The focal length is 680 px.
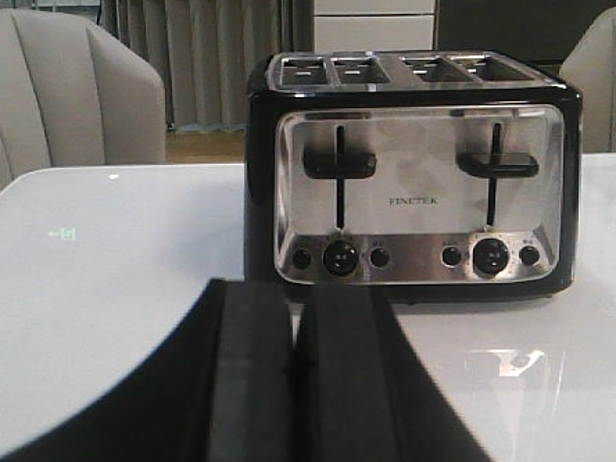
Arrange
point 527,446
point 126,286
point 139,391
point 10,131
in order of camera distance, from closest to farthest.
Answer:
1. point 139,391
2. point 527,446
3. point 126,286
4. point 10,131

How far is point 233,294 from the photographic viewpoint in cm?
11.5

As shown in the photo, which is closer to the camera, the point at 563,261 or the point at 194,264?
the point at 563,261

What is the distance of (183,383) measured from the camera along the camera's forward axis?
0.287 feet

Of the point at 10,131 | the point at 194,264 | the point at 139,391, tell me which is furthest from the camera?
the point at 10,131

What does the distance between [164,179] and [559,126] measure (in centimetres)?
52.3

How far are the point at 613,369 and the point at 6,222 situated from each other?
601 millimetres

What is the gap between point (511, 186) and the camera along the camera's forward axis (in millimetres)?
513

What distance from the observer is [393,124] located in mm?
497

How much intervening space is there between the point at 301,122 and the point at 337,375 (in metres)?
0.416

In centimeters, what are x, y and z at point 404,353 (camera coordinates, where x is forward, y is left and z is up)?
(9.8, -1.4, -1.7)

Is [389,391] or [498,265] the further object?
[498,265]

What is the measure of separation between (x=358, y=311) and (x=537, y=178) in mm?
437

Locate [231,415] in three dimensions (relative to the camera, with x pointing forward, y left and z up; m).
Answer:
(0.085, 0.009, -0.022)

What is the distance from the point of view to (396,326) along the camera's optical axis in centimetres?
10.5

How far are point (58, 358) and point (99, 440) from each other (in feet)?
1.473

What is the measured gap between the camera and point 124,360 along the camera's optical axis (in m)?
0.488

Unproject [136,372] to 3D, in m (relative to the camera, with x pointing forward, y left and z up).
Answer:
(0.090, 0.022, -0.018)

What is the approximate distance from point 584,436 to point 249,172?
283mm

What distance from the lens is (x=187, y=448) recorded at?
0.243 feet

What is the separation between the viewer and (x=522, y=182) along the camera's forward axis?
0.512 m

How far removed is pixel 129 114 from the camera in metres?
1.599

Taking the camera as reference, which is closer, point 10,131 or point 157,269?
point 157,269
